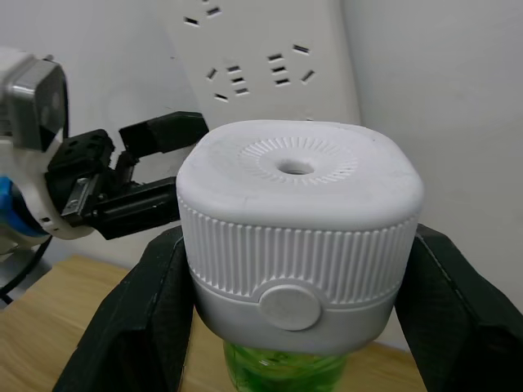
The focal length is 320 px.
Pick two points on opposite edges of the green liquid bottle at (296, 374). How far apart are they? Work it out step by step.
Real size ≈ 3.4 cm
Edge pixels: (227, 366), (338, 379)
Apparent size = sqrt((338 - 227)^2 + (379 - 366)^2) = 112 px
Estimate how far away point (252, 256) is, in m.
0.064
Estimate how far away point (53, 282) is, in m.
0.521
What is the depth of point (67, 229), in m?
0.175
